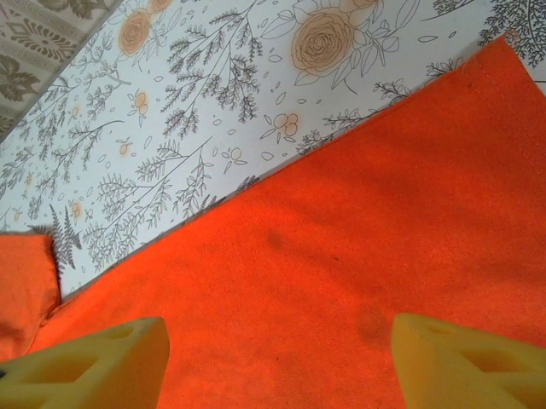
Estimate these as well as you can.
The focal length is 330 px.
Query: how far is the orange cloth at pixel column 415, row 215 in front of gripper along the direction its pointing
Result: ~73 millimeters.
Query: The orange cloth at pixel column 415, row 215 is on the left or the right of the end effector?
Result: Right.
